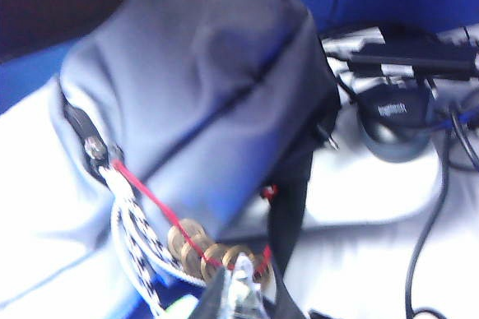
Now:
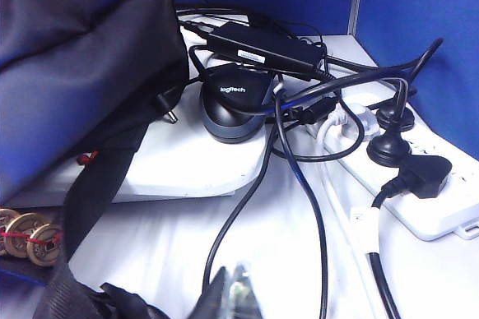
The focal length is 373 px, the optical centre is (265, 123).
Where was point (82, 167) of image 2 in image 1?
[266, 200]
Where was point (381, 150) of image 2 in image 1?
out of view
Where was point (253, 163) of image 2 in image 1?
[430, 181]
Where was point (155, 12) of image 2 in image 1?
[308, 52]
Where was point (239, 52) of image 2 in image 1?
[383, 66]
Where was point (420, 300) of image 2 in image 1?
out of view
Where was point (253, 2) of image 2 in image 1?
[384, 14]
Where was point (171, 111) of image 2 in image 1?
[330, 137]
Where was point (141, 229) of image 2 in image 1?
[325, 255]
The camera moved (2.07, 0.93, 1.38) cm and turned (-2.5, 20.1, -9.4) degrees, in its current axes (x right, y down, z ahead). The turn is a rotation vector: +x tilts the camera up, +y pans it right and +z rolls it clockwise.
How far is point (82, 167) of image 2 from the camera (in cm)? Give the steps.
Match in image 1: (266, 200)
Lens distortion: small
Corrected for the turn = (266, 200) rotated by (2.5, -20.1, 9.4) degrees = (118, 176)
Parallax in x = 118 − 82 = 36 px
Pixels from centre = 118 − 265 = -147 px
Depth = (focal length × move right − pixels from centre × move ahead) / parallax = (373 × 2.07 − (-147) × 1.38) / 36 = (772.11 − (-202.86)) / 36 = 974.97 / 36 = 27.1 cm
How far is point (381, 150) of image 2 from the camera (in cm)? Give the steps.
Match in image 1: out of view, so can't triangulate
Estimated depth ≈ 32.4 cm
